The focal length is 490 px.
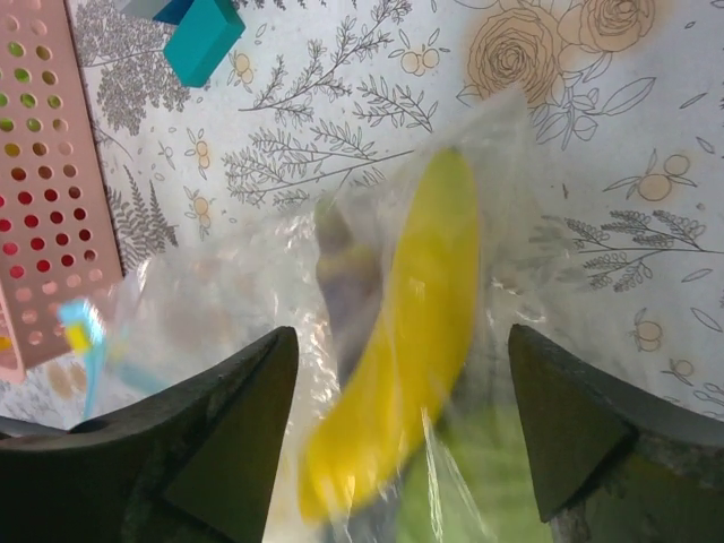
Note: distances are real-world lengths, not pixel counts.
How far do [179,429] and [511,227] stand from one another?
17.4 cm

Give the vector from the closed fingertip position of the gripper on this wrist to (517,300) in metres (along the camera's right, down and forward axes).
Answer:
(0.060, -0.006, 0.075)

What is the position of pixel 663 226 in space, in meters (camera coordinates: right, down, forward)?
(0.119, -0.018, 0.183)

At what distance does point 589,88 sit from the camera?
186mm

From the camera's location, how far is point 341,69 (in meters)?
0.245

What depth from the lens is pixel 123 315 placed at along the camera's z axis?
0.393m

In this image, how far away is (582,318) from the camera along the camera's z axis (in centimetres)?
20.9

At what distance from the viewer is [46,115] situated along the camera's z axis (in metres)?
0.339

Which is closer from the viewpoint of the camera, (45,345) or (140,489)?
(140,489)

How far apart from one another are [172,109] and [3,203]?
119 mm

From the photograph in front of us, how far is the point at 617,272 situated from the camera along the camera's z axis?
0.645ft

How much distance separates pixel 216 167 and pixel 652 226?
0.797 ft

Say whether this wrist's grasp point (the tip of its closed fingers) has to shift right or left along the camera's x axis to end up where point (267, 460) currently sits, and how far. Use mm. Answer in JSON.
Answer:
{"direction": "left", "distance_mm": 36}

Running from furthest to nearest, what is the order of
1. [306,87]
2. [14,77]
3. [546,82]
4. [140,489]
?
1. [14,77]
2. [306,87]
3. [546,82]
4. [140,489]

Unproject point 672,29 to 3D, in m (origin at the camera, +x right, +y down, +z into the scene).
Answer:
(0.112, -0.087, 0.167)

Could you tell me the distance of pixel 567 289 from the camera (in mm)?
210

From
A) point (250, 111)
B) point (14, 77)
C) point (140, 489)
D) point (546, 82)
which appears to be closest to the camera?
point (140, 489)

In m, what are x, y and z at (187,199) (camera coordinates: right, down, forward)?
(-0.113, -0.047, 0.331)

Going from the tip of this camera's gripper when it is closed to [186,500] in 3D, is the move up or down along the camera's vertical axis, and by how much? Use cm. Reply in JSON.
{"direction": "down", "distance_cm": 1.7}

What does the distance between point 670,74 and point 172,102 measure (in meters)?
0.275

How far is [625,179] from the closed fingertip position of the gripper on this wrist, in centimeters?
11.5

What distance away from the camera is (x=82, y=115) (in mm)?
358

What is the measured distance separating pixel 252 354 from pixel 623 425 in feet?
0.269

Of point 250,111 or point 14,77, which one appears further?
point 14,77

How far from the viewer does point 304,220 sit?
278 millimetres

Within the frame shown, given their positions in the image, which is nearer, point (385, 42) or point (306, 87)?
point (385, 42)
